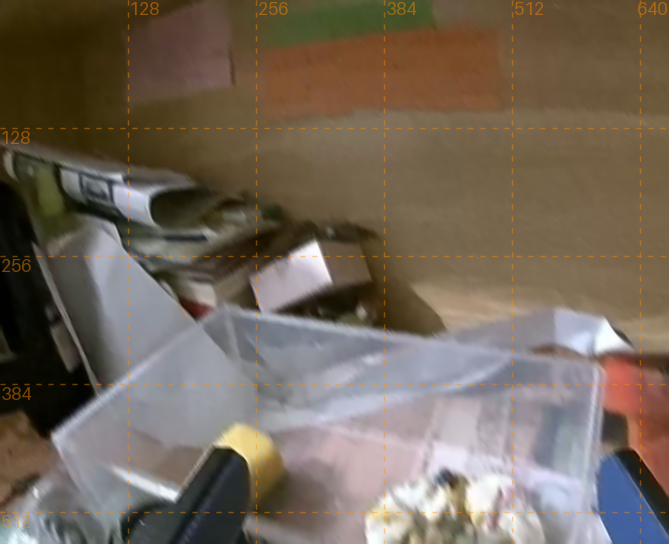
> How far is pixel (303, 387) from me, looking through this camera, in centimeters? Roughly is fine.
38 cm.
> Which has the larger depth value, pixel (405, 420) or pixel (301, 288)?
That would be pixel (301, 288).
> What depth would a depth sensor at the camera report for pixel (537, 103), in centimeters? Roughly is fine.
It's about 34 cm away.
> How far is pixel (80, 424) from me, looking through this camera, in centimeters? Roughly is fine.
I'd estimate 26 cm.
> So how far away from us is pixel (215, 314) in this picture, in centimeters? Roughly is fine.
About 36 cm from the camera.
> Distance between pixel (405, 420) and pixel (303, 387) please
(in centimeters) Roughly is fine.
Best guess: 8 cm.
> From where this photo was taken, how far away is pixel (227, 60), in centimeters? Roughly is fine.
46 cm or so.
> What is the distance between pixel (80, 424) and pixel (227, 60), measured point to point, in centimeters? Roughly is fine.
Around 34 cm.
